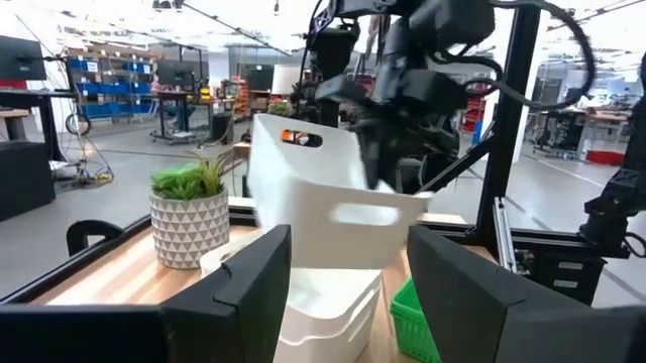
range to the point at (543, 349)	0.051 m
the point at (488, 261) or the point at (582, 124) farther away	the point at (582, 124)
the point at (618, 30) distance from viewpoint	4.125 m
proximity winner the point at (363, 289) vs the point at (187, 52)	the point at (363, 289)
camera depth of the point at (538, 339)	0.052 m
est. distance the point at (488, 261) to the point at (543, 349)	0.029 m
